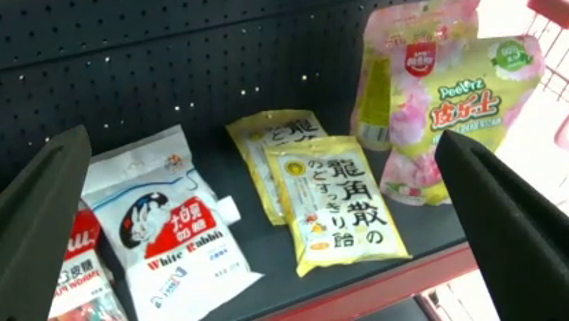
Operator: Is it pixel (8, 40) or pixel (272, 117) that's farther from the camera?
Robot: pixel (272, 117)
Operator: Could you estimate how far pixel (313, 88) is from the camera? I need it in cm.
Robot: 69.8
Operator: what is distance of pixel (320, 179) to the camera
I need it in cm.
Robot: 57.6
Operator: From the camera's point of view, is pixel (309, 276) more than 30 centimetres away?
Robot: Yes
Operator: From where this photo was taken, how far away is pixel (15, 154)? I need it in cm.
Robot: 53.7
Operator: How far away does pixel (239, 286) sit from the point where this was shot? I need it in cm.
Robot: 48.1
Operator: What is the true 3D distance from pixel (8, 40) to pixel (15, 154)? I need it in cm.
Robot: 15.2
